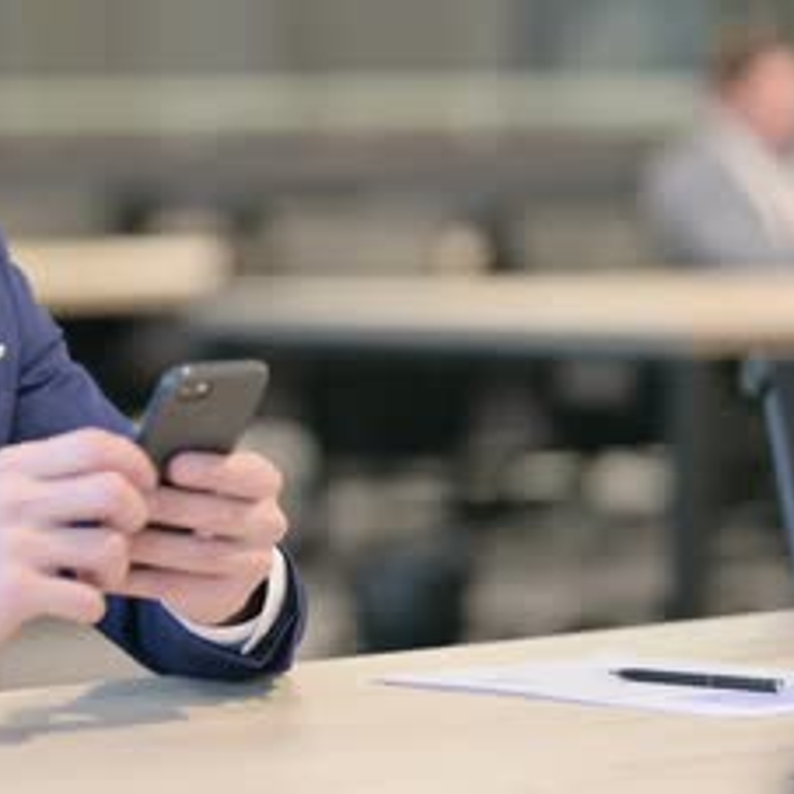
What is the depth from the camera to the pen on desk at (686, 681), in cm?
263.7
